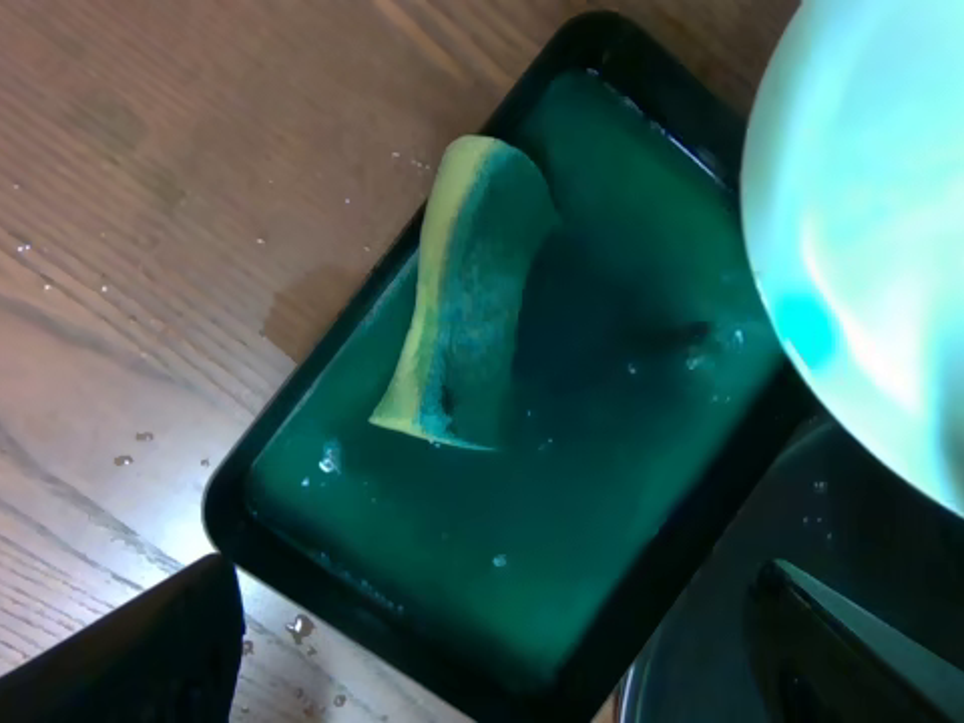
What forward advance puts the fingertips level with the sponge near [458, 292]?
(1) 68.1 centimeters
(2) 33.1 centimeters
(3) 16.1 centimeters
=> (3)
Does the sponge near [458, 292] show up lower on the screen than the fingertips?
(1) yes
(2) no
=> (2)
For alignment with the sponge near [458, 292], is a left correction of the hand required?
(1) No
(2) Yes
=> (2)
